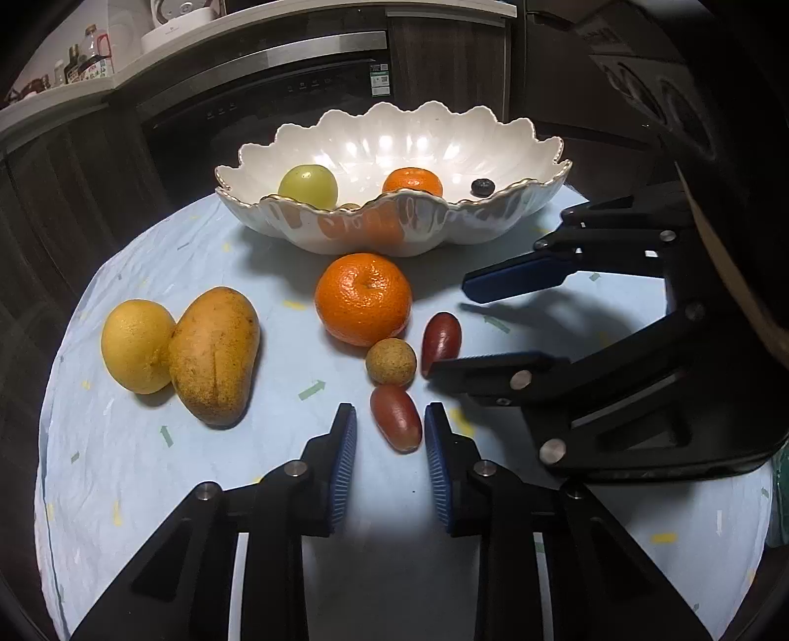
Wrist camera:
Question: How long is the red oblong fruit located at <395, 414> physically? Tell me briefly.
Answer: About 3.0cm.

Question: Can I get the width of the red oblong fruit located at <395, 414>? Answer in a sentence.
Answer: It measures about 1.6cm.

Question: How wide does the big orange located at <363, 295> measure? Answer in a sentence.
Answer: I'd say 4.4cm.

Question: If I'm looking through this camera, how far away is the big orange located at <363, 295>? Answer in a sentence.
Answer: It's roughly 13.4cm from the lens.

Question: Report the point-to-point distance between the red oblong fruit located at <395, 414> and the big orange located at <363, 295>. Tell me briefly.
Answer: Roughly 5.4cm.

Question: Along the viewing direction, how far away is the red oblong fruit located at <395, 414>? Answer in a sentence.
Answer: The camera is 11.7cm from the red oblong fruit located at <395, 414>.

